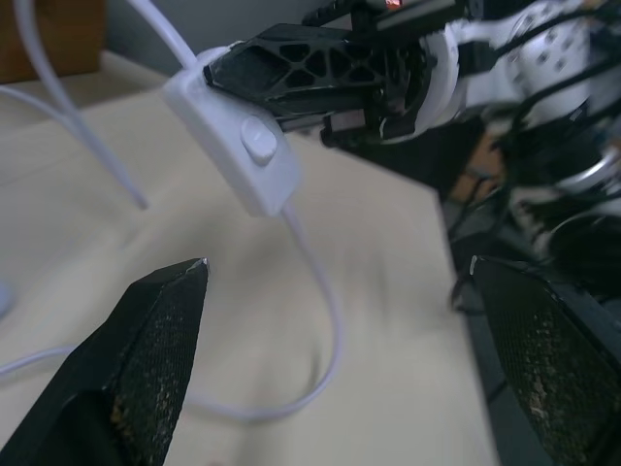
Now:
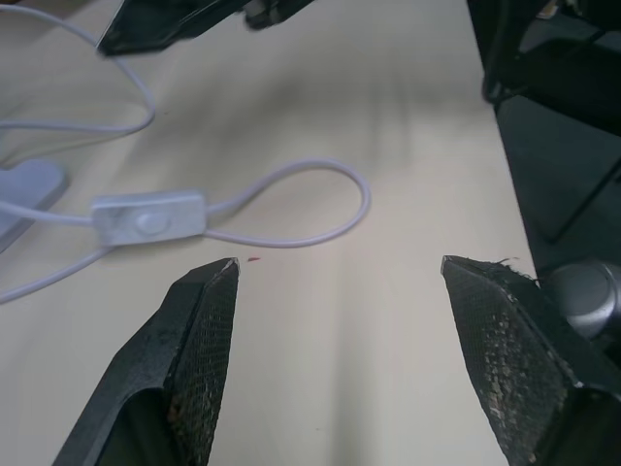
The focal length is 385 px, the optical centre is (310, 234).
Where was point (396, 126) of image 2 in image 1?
[365, 314]
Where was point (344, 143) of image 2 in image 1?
[314, 323]
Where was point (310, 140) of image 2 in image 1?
[279, 312]
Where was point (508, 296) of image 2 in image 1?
on the gripper
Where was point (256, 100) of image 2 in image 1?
[232, 251]
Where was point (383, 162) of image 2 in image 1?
[351, 356]
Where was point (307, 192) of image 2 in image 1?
[268, 380]
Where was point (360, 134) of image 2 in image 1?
[330, 316]
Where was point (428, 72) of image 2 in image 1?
[397, 260]
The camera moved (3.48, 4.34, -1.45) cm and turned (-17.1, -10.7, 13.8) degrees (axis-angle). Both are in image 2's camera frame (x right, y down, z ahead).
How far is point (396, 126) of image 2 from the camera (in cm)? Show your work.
In image 1: (365, 314)
Lens distortion: small
Corrected for the turn = (365, 314) rotated by (17.1, 10.7, -13.8) degrees = (444, 175)
Disparity in y = 175 − 126 = 49 px
Pixels from centre = 175 − 234 = -59 px
Depth = (focal length × move down − pixels from centre × move ahead) ÷ disparity = (385 × 4.34 − (-59) × (-1.45)) ÷ 49 = (1670.9 − 85.55) ÷ 49 = 1585.35 ÷ 49 = 32.4 cm
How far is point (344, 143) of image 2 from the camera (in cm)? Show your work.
In image 1: (314, 323)
Lens distortion: small
Corrected for the turn = (314, 323) rotated by (17.1, 10.7, -13.8) degrees = (393, 196)
Disparity in y = 196 − 143 = 53 px
Pixels from centre = 196 − 234 = -38 px
Depth = (focal length × move down − pixels from centre × move ahead) ÷ disparity = (385 × 4.34 − (-38) × (-1.45)) ÷ 53 = (1670.9 − 55.1) ÷ 53 = 1615.8 ÷ 53 = 30.5 cm
